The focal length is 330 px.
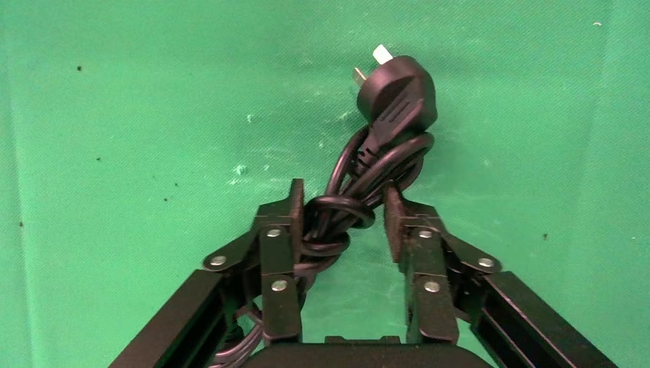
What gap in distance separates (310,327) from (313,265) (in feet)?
0.257

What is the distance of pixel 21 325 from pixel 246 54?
0.246 meters

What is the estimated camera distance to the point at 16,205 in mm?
217

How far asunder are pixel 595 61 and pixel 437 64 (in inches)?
3.47

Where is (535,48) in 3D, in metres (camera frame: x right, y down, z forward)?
(0.120, -0.080, 0.189)

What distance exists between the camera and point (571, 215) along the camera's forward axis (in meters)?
0.202

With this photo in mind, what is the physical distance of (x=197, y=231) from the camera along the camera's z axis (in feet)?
0.712

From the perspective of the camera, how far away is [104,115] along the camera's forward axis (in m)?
0.205

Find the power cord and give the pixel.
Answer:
[360,196]

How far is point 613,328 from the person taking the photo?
219 mm

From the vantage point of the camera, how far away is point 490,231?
210mm

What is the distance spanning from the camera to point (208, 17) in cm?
19.3

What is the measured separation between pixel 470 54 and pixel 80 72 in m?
0.233

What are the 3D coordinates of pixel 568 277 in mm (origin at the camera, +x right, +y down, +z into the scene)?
(157, 58, 214)

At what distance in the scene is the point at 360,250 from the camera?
216 mm
